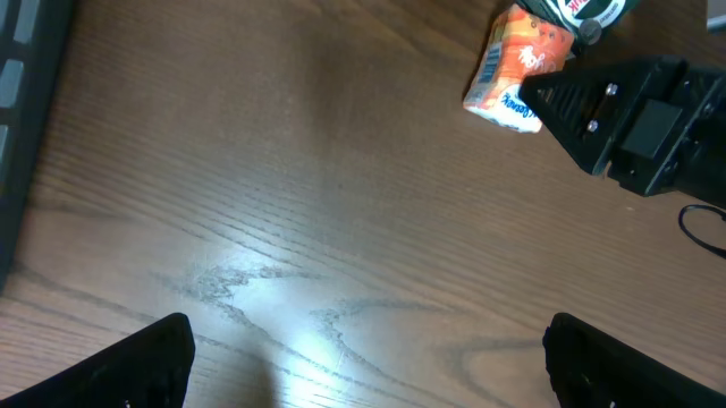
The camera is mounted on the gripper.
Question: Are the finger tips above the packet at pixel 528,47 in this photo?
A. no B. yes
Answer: A

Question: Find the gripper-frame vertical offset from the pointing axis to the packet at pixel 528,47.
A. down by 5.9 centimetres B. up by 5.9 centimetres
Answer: B

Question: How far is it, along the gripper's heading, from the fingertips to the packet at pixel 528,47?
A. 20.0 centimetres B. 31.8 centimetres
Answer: A

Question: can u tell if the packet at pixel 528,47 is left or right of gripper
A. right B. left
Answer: A

